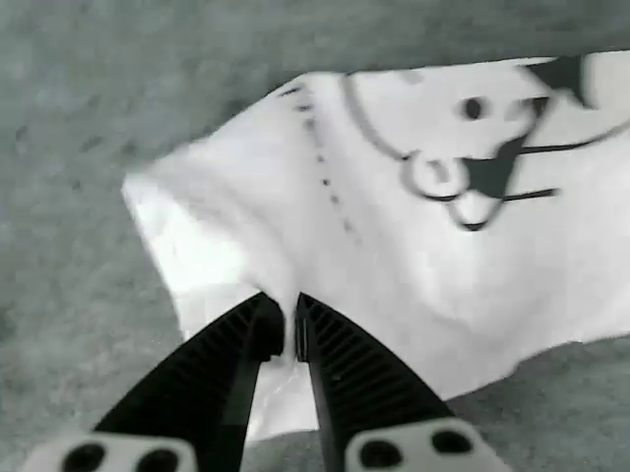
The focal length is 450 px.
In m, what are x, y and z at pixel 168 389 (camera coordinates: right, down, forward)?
(-0.026, 0.031, 0.089)

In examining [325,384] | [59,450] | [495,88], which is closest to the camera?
[59,450]

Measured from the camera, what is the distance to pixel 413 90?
0.174 metres

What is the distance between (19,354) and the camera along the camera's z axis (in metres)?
0.217

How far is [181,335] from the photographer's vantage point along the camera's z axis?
0.708 ft

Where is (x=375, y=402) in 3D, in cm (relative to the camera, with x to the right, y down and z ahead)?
(1.4, 3.3, 8.7)

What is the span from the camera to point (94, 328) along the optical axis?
21.3 cm

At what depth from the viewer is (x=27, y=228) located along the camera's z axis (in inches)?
7.76

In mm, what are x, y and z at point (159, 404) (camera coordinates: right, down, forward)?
(-27, 33, 85)

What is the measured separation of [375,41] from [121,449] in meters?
0.162

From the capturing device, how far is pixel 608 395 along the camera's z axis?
23.3cm

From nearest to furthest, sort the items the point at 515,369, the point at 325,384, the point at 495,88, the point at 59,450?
the point at 59,450 → the point at 325,384 → the point at 495,88 → the point at 515,369

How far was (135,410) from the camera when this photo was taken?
0.271 ft

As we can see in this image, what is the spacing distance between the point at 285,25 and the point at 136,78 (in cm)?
6.3

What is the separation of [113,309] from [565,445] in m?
0.246

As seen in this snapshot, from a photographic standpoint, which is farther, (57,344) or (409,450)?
(57,344)

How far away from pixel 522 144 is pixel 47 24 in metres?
0.190

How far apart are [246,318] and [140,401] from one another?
0.035 m

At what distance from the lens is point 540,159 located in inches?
6.93

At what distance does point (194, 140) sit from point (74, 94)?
0.164 feet

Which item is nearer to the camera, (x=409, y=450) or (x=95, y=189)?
(x=409, y=450)

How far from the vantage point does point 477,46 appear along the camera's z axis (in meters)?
0.179

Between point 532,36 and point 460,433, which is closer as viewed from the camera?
point 460,433
